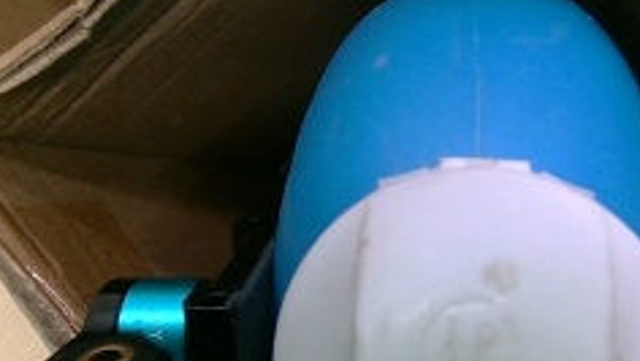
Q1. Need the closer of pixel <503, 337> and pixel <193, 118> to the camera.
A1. pixel <503, 337>

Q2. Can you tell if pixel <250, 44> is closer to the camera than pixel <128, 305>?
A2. no

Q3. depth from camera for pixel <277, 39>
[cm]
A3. roughly 13.0 cm

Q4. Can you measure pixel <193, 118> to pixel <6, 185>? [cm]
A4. roughly 5.1 cm

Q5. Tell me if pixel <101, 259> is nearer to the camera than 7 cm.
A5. no

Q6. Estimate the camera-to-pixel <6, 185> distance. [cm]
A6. roughly 9.6 cm

